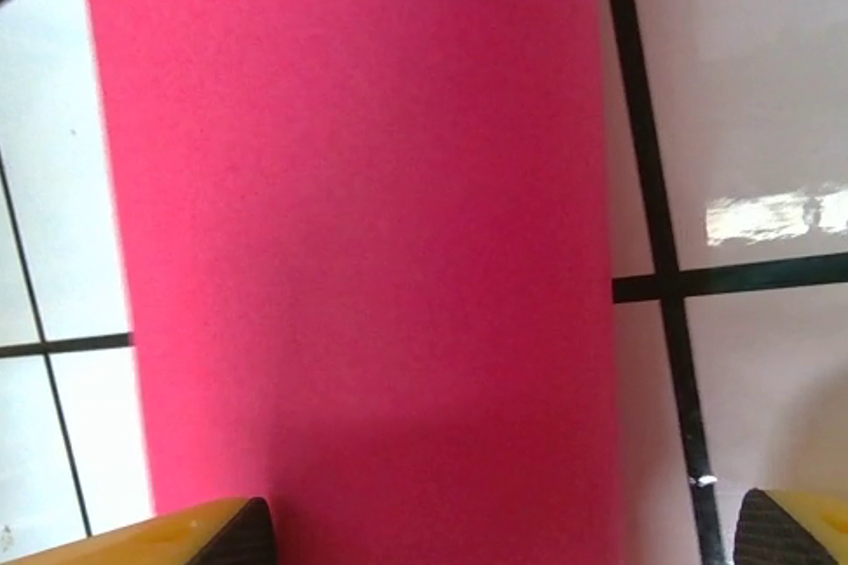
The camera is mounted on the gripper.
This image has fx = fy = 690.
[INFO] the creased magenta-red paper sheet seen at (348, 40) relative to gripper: left: 1.9 cm, up: 6.1 cm, forward: 1.9 cm
